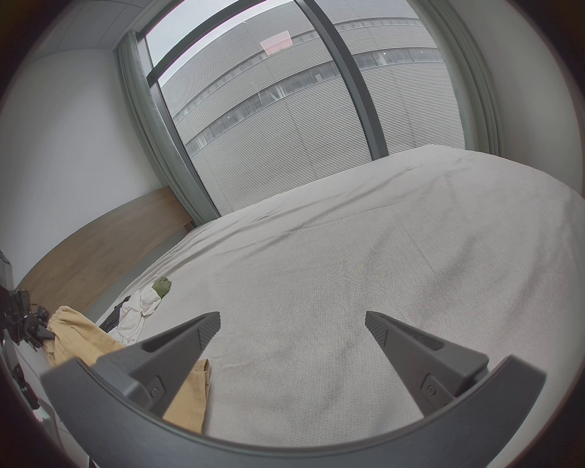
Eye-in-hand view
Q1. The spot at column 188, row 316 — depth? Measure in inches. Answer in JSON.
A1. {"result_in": 10.7}

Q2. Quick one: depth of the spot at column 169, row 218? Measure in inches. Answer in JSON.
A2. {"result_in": 43.0}

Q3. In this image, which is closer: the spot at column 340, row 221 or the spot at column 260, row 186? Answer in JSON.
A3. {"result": "spot at column 340, row 221"}

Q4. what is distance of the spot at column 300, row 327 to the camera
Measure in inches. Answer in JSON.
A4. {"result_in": 6.8}

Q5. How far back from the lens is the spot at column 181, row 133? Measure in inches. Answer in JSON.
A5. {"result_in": 41.1}

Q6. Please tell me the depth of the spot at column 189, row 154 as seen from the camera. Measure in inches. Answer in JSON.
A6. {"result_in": 44.4}

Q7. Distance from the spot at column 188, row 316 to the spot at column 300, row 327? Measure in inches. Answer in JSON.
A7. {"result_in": 10.0}

